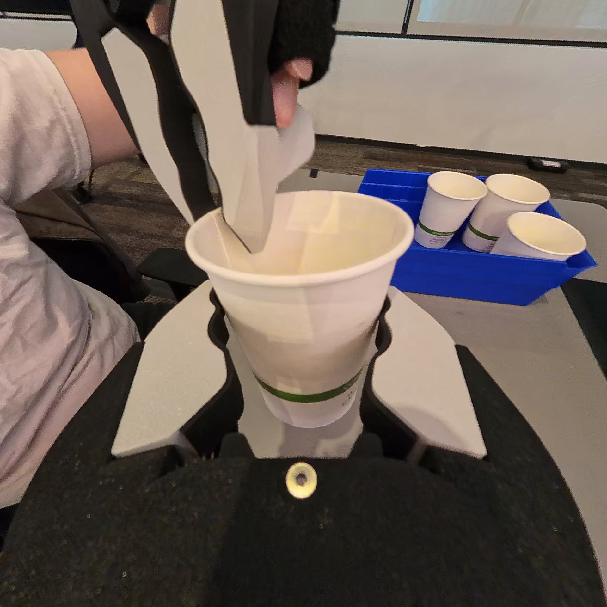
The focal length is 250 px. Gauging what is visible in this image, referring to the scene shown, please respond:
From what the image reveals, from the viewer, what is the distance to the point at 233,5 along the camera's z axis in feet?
0.24

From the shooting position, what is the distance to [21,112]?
0.25 meters

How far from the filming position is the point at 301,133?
0.400ft

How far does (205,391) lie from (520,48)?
304.3cm

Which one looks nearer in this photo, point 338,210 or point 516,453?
point 516,453

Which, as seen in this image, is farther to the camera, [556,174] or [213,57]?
[556,174]

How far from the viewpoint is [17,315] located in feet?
0.92

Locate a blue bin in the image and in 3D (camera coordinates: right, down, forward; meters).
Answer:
(460,282), at (0.232, -0.031, 0.377)

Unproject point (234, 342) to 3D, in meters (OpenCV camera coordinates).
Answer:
(-0.098, 0.055, 0.363)

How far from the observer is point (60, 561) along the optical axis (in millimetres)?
41

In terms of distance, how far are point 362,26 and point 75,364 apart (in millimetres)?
2839

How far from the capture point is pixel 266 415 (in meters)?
0.30

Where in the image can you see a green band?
(306, 397)

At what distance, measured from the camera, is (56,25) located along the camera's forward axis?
210.3cm

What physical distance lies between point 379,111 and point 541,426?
2.78 metres

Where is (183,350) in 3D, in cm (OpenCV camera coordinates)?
(-3.9, 1.5, 8.2)

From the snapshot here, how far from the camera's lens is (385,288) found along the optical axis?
0.09 m

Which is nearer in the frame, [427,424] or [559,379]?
[427,424]

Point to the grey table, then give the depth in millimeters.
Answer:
(492,345), 360 millimeters

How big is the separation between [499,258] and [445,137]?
270.7 centimetres
